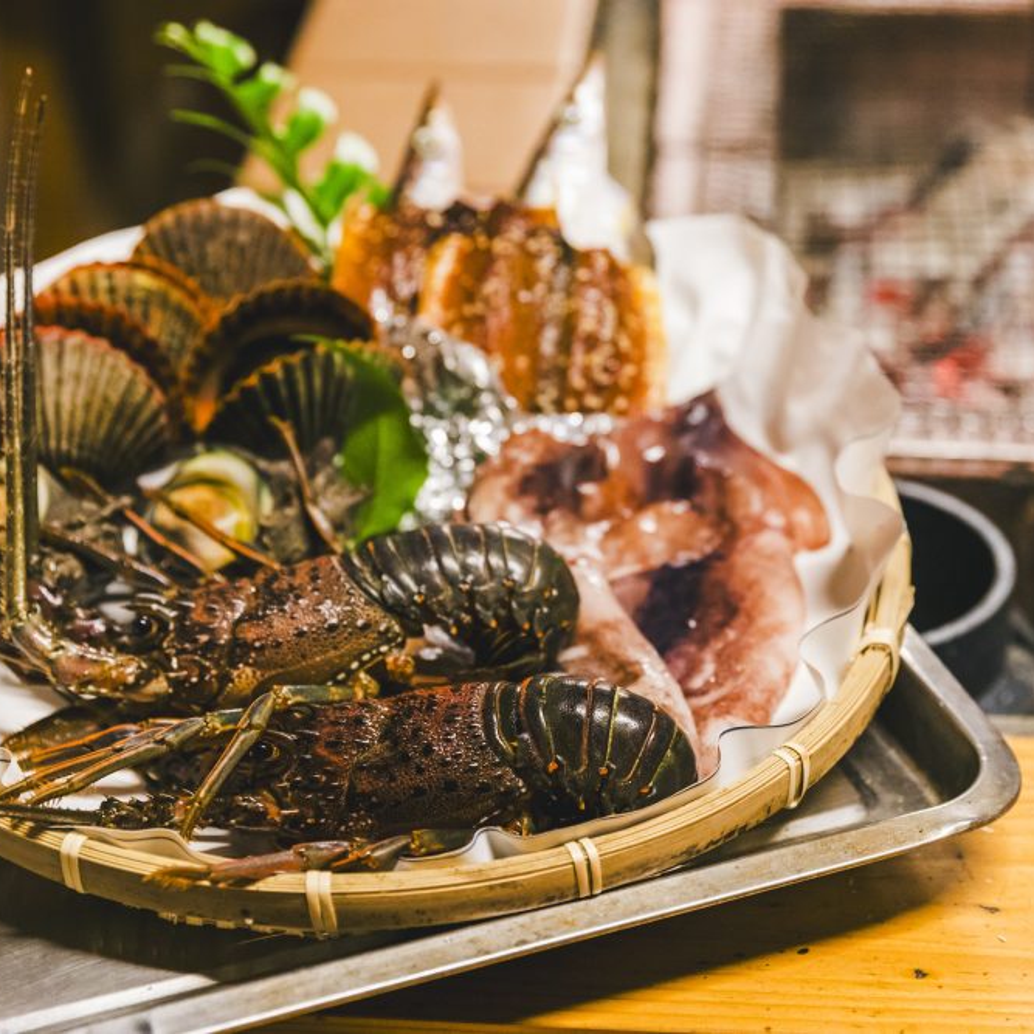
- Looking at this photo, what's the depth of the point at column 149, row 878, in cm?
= 52.5
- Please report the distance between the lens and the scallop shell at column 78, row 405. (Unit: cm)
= 64.7
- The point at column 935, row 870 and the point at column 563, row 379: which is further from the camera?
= point at column 563, row 379
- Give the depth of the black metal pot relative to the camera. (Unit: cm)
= 74.9
